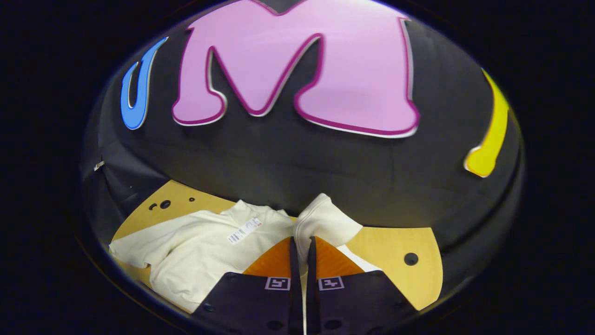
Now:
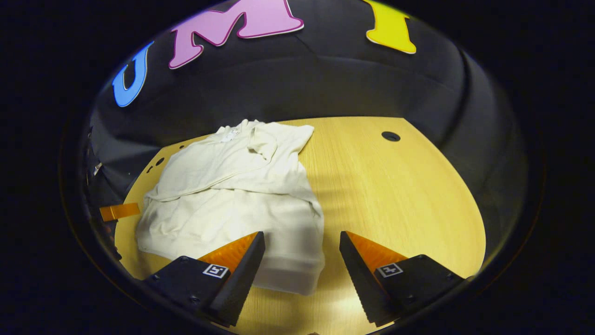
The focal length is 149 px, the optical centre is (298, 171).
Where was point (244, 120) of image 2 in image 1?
[268, 207]
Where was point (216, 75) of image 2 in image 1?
[243, 156]
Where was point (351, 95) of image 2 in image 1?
[399, 213]
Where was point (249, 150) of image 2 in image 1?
hidden
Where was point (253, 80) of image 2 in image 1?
[295, 181]
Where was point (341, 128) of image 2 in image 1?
[371, 248]
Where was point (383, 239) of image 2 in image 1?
out of view
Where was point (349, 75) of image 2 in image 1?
[411, 199]
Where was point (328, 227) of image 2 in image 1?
out of view
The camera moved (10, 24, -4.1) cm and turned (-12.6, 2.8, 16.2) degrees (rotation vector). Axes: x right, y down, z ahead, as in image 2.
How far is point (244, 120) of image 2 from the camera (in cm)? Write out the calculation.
Same point in image 1: (268, 207)
Lens distortion: too large to triangulate
Depth by eye ≈ 44.3 cm
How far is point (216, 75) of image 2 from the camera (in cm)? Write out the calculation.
Same point in image 1: (243, 156)
Lens distortion: too large to triangulate
Depth by eye ≈ 27.6 cm
